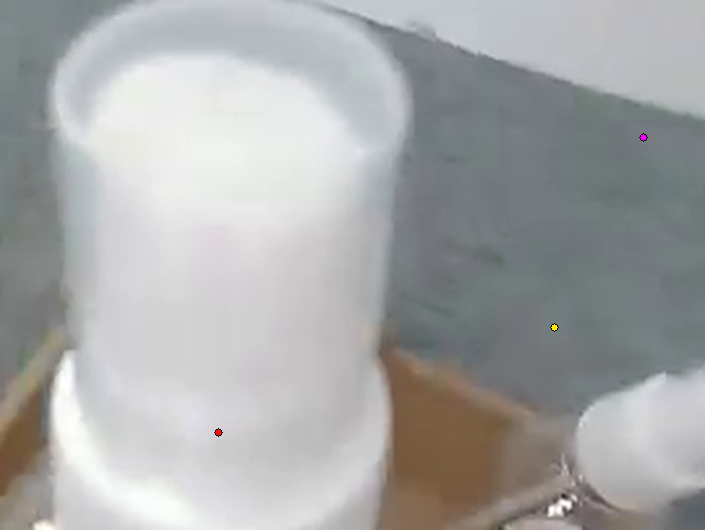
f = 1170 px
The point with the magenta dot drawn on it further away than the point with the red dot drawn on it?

Yes

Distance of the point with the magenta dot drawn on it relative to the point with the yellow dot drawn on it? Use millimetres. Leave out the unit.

134

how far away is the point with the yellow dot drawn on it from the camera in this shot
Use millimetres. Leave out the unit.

478

